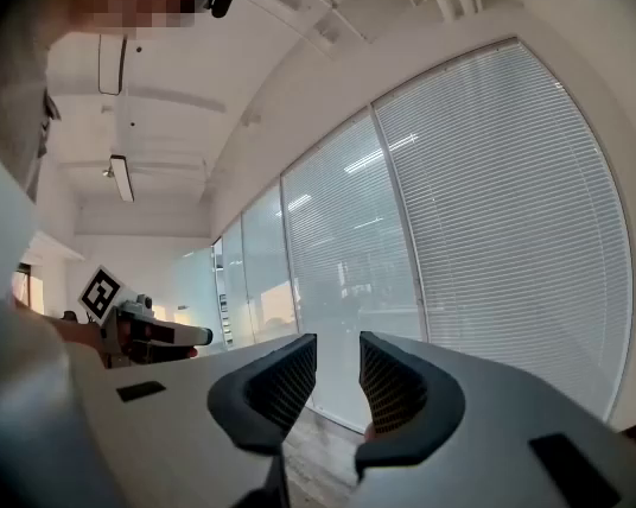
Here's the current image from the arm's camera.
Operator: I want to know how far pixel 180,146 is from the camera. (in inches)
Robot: about 88.2 inches
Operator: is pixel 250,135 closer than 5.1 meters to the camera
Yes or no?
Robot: yes
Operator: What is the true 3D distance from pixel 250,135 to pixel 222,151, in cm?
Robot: about 61.1 centimeters
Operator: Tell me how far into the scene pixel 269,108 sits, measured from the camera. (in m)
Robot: about 1.981 meters
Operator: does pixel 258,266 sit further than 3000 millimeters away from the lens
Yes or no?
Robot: no
